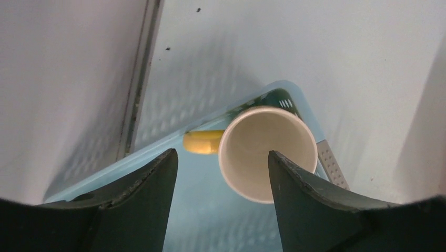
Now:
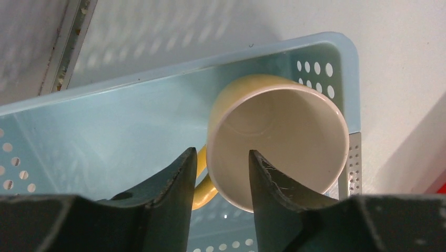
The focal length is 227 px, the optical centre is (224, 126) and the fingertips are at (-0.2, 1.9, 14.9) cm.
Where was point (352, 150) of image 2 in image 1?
[325, 154]
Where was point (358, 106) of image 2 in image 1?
[318, 125]
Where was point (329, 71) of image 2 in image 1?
[290, 104]
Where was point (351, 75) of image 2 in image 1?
[302, 104]
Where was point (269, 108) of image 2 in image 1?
[264, 130]
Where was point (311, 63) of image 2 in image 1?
[283, 101]
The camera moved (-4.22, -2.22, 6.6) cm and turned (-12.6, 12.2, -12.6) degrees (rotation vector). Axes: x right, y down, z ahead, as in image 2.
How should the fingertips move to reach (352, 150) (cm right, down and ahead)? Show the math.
Same point in image 1: (325, 154)
Lens distortion: small
Without the rotation = (325, 154) rotated by (12.6, -12.2, 12.6) degrees = (268, 119)
Disparity in x = 268 − 352 = -84 px
Pixels from centre = 268 − 224 = 44 px
Depth = (focal length × move right − pixels from centre × move ahead) / disparity = (227 × (-4.22) − 44 × 6.6) / (-84) = (-957.94 − 290.4) / (-84) = -1248.34 / (-84) = 14.9 cm
Right of the camera = (x − centre x) × depth / focal length = (352 − 224) × 14.9 / 227 = 8.4 cm
Down from the camera = (y − centre y) × depth / focal length = (150 − 126) × 14.9 / 227 = 1.6 cm
Offset = (right, down, depth) − fingertips = (8.4, 1.6, 14.9) − (-0.2, 1.9, 14.9) = (8.6, -0.3, 0.0) cm
Is that point where the fingertips would close? no
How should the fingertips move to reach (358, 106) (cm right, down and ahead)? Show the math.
Same point in image 1: (318, 125)
Lens distortion: small
Without the rotation = (318, 125) rotated by (12.6, -12.2, 12.6) degrees = (270, 91)
Disparity in x = 270 − 358 = -88 px
Pixels from centre = 270 − 224 = 46 px
Depth = (focal length × move right − pixels from centre × move ahead) / disparity = (227 × (-4.22) − 46 × 6.6) / (-88) = (-957.94 − 303.6) / (-88) = -1261.54 / (-88) = 14.3 cm
Right of the camera = (x − centre x) × depth / focal length = (358 − 224) × 14.3 / 227 = 8.4 cm
Down from the camera = (y − centre y) × depth / focal length = (106 − 126) × 14.3 / 227 = -1.3 cm
Offset = (right, down, depth) − fingertips = (8.4, -1.3, 14.3) − (-0.2, 1.9, 14.9) = (8.6, -3.2, -0.6) cm
Is that point where the fingertips would close? no
